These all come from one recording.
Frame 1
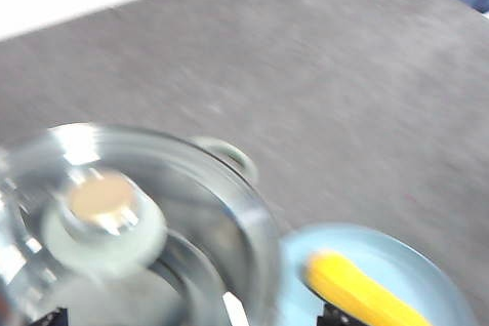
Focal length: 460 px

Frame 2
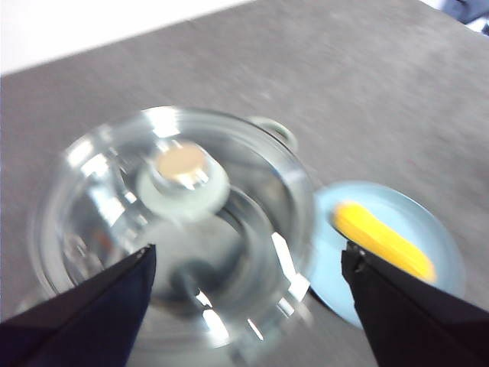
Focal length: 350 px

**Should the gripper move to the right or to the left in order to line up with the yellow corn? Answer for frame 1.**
right

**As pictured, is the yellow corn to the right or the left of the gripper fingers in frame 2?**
right

